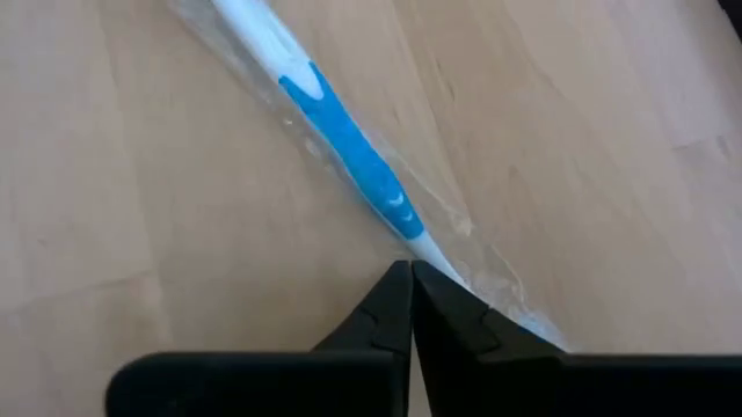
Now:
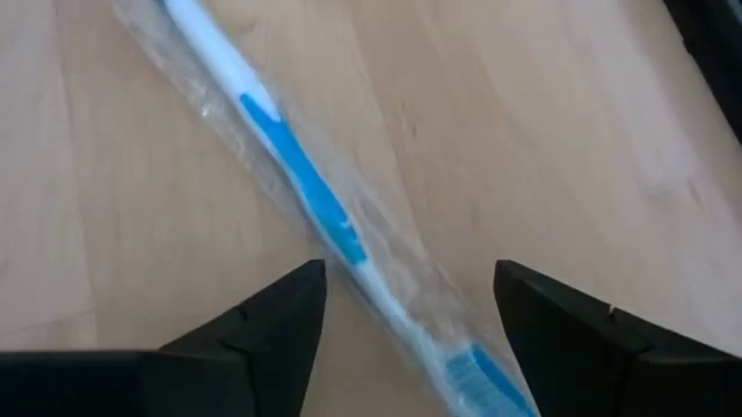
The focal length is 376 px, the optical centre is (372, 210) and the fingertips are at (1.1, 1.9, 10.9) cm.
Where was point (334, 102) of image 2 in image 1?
[372, 71]
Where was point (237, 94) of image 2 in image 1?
[278, 75]
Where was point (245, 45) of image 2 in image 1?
[283, 11]
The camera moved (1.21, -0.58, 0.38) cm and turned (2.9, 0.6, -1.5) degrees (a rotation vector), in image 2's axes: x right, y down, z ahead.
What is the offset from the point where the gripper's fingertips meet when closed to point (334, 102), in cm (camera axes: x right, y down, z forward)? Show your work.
Same point in image 1: (372, 71)
Lens distortion: small
With the camera's turn undone = (372, 71) rotated by (-2.9, -0.6, 1.5) degrees = (371, 92)
Parallax in x = 371 - 334 = 37 px
Pixels from centre = 371 - 372 = -1 px
Depth = (focal length * move right - pixels from centre * move ahead) / parallax = (376 * 1.21 - (-1) * 0.38) / 37 = (454.96 - (-0.38)) / 37 = 455.34 / 37 = 12.3 cm
Right of the camera = (x - centre x) * depth / focal length = (334 - 372) * 12.3 / 376 = -1.2 cm
Down from the camera = (y - centre y) * depth / focal length = (102 - 210) * 12.3 / 376 = -3.5 cm
Offset = (right, down, depth) - fingertips = (-1.2, -3.5, 12.3) - (1.1, 1.9, 10.9) = (-2.3, -5.4, 1.4) cm
Between the fingers? no
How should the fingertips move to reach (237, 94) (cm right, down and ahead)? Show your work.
Same point in image 1: (278, 75)
Lens distortion: small
With the camera's turn undone = (278, 75) rotated by (-2.9, -0.6, 1.5) degrees = (279, 93)
Parallax in x = 279 - 237 = 42 px
Pixels from centre = 279 - 372 = -93 px
Depth = (focal length * move right - pixels from centre * move ahead) / parallax = (376 * 1.21 - (-93) * 0.38) / 42 = (454.96 - (-35.34)) / 42 = 490.3 / 42 = 11.7 cm
Right of the camera = (x - centre x) * depth / focal length = (237 - 372) * 11.7 / 376 = -4.2 cm
Down from the camera = (y - centre y) * depth / focal length = (94 - 210) * 11.7 / 376 = -3.6 cm
Offset = (right, down, depth) - fingertips = (-4.2, -3.6, 11.7) - (1.1, 1.9, 10.9) = (-5.3, -5.5, 0.8) cm
Between the fingers? no
